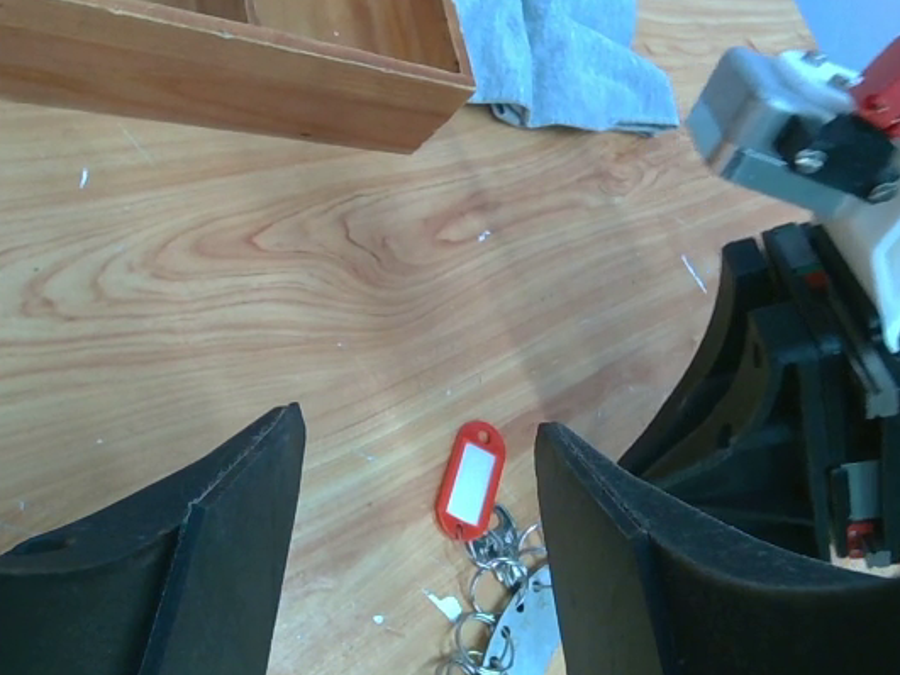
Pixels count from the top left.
<question>Tell me the sideways offset of the grey cloth located at (546, 0) relative to the end effector. In cm, please. Tell me briefly.</question>
<answer>For the grey cloth located at (546, 0): 6.0 centimetres right.</answer>
<question>Relative to where the hand is now, is the red tag located at (470, 484) left or right? Answer in a sentence.</question>
<answer>The answer is right.</answer>
<question>What's the left-right separation from the fingertips to the wooden tray located at (353, 34)? In cm, please. Tell me briefly.</question>
<answer>Close to 3.3 centimetres left.</answer>
<question>The red tag located at (470, 484) — how far ahead of the fingertips along the approach axis? In cm, please. Tell me briefly.</question>
<answer>4.2 centimetres in the pointing direction.</answer>
<question>Please report the distance between the lens and the wooden tray located at (353, 34). In cm, please. Tell me briefly.</question>
<answer>Approximately 29.1 centimetres.</answer>
<question>how far till the fingertips are even with the grey cloth located at (546, 0)
In cm, please. Tell me briefly.</question>
<answer>27.2 centimetres along the approach axis.</answer>
